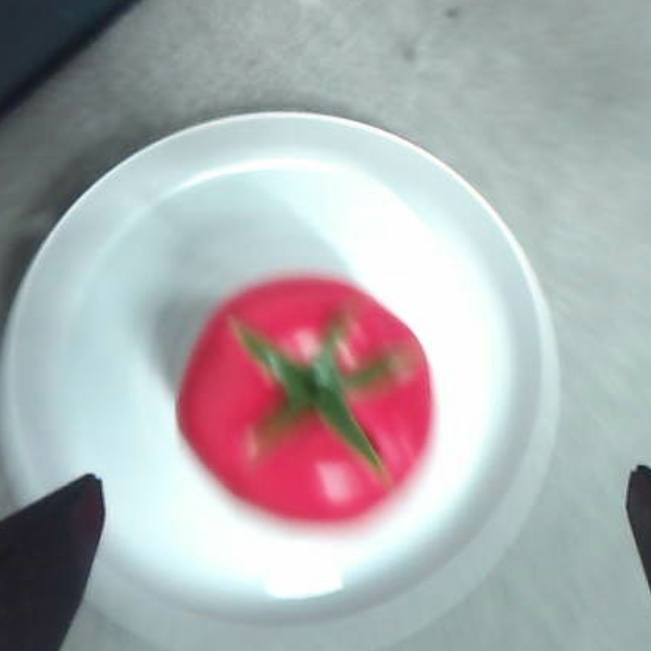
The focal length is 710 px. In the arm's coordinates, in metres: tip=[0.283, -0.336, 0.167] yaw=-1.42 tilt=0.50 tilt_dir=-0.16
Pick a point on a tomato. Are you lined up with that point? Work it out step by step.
Tomato: at (306, 403)
Spot straight below the gripper: (324, 454)
Offset right in the picture ≈ -0.005 m
Offset up in the picture ≈ 0.015 m
Picture right, in the arm's axes = (cos(yaw), sin(yaw)) = (cos(-1.42), sin(-1.42)) = (0.150, -0.989)
Picture up, in the arm's axes = (-sin(yaw), cos(yaw)) = (0.989, 0.150)
Move = offset right × picture right + offset up × picture up = -0.005 × (0.150, -0.989) + 0.015 × (0.989, 0.150) = (0.014, 0.007) m
New position = tip + move = (0.283, -0.336) + (0.014, 0.007) = (0.297, -0.329) m
Distance to move = √(0.014² + 0.007²) = 0.016 m
Lined up (within 0.02 m)? 0.016 < 0.02, so yes
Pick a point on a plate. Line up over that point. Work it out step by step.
Plate: at (241, 200)
Spot straight below the gripper: (324, 454)
Offset right in the picture ≈ -0.025 m
Offset up in the picture ≈ 0.087 m
Picture right, in the arm's axes = (cos(yaw), sin(yaw)) = (cos(-1.42), sin(-1.42)) = (0.150, -0.989)
Picture up, in the arm's axes = (-sin(yaw), cos(yaw)) = (0.989, 0.150)
Move = offset right × picture right + offset up × picture up = -0.025 × (0.150, -0.989) + 0.087 × (0.989, 0.150) = (0.082, 0.038) m
New position = tip + move = (0.283, -0.336) + (0.082, 0.038) = (0.365, -0.298) m
Distance to move = √(0.082² + 0.038²) = 0.090 m
Already lined up (within 0.02 m)? 0.090 ≥ 0.02, so no
